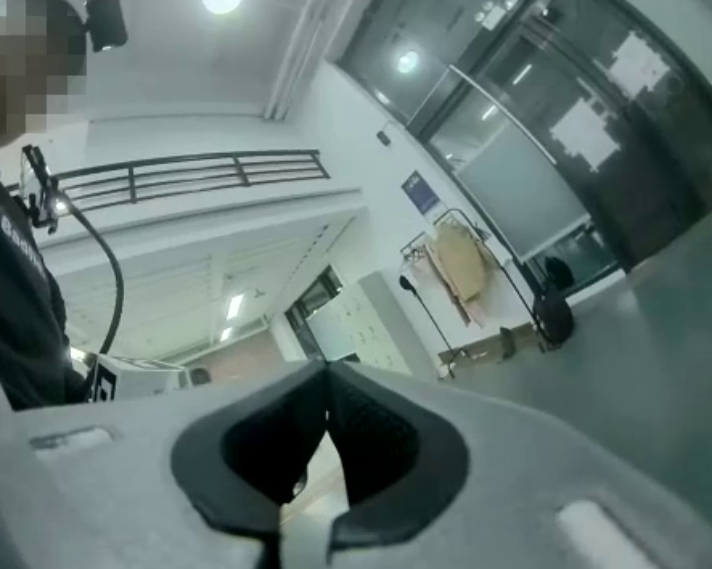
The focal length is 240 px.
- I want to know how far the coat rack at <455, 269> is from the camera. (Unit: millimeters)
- 2262 mm
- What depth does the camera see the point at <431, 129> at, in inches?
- 97.2 in
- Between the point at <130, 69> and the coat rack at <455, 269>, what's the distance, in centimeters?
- 441.7 cm
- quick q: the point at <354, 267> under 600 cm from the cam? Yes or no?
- yes
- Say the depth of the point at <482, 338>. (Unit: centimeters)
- 269.2 cm
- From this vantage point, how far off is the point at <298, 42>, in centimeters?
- 227.1 cm
